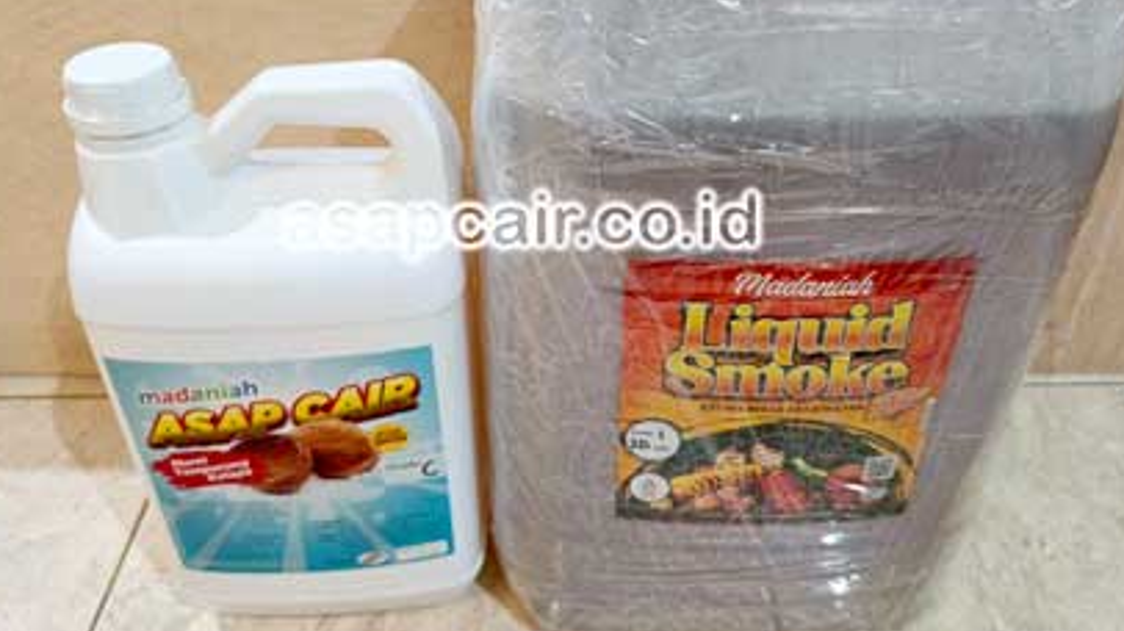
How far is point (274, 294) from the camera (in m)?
0.428
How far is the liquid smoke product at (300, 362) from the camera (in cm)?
48.8
